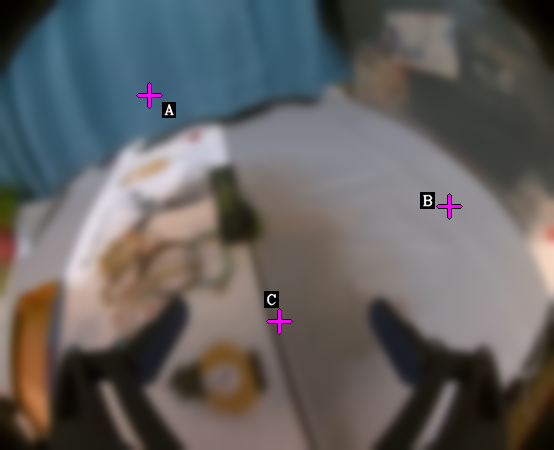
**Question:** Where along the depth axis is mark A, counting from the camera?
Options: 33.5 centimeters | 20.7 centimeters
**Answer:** 33.5 centimeters

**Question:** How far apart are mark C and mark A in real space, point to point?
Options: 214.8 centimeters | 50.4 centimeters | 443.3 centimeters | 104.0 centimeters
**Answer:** 50.4 centimeters

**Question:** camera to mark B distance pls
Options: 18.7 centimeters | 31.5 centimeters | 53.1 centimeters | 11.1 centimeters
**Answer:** 18.7 centimeters

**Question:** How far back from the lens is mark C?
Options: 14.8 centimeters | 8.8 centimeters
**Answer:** 14.8 centimeters

